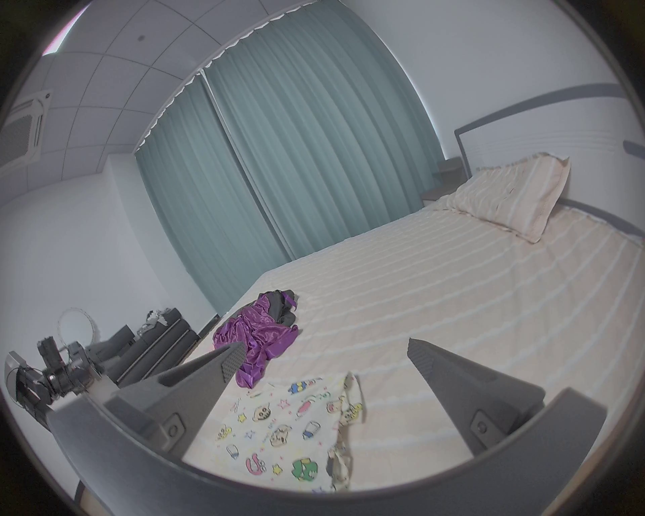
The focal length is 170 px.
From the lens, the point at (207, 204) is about 1.70 meters away.
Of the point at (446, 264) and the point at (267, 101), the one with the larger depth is the point at (267, 101).
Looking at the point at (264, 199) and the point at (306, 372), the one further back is the point at (264, 199).
